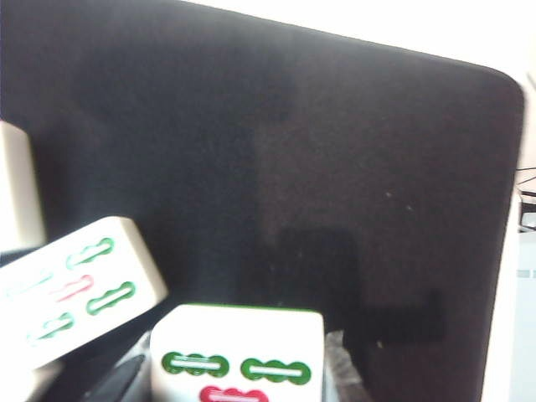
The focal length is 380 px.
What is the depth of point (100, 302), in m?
0.123
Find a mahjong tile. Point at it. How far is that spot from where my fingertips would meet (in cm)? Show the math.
Where the fingertips would meet: pixel (237, 354), depth: about 9.5 cm
Mahjong tile: pixel (239, 356), depth: about 9.4 cm
Ahead = object depth - fingertip depth = 9.4 - 9.5 = -0.1 cm
Right of the fingertips: about 0.0 cm
Down from the fingertips: about 0.0 cm
Straight-line distance = sqrt(ahead^2 + right^2 + down^2) = sqrt((-0.1)^2 + 0.0^2 + 0.0^2) = 0.1 cm
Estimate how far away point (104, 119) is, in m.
0.153
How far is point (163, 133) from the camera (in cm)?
15.4
